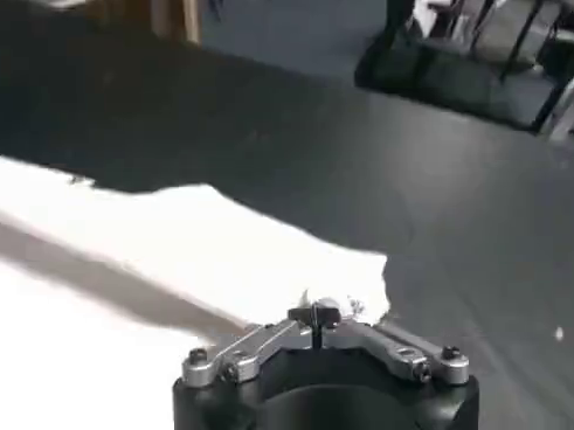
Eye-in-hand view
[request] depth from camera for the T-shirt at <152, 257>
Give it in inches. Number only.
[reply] 11.1
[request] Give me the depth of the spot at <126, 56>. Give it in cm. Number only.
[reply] 56.3
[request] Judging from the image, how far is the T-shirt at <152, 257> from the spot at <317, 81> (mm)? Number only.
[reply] 398
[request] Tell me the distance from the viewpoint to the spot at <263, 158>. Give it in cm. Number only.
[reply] 40.9
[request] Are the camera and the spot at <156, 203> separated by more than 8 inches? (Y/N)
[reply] Y.
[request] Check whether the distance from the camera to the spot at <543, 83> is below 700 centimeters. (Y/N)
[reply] Y.
